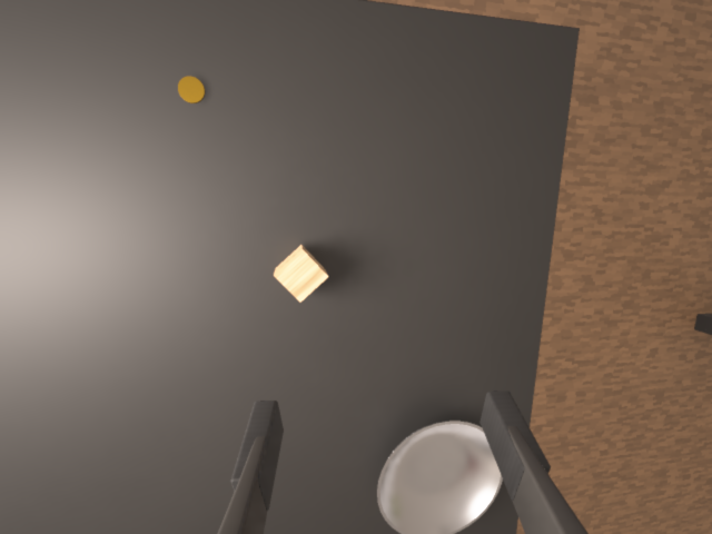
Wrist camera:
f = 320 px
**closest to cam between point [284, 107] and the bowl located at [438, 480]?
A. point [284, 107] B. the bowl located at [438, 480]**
A. point [284, 107]

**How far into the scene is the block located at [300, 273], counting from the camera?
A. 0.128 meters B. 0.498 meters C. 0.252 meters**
C. 0.252 meters

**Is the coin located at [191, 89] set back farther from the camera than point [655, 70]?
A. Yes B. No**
B. No

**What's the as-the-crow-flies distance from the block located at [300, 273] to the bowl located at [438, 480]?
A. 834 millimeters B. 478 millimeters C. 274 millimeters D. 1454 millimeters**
C. 274 millimeters

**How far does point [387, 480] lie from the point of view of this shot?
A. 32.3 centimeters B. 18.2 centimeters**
A. 32.3 centimeters

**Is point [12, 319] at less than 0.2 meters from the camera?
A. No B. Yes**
A. No

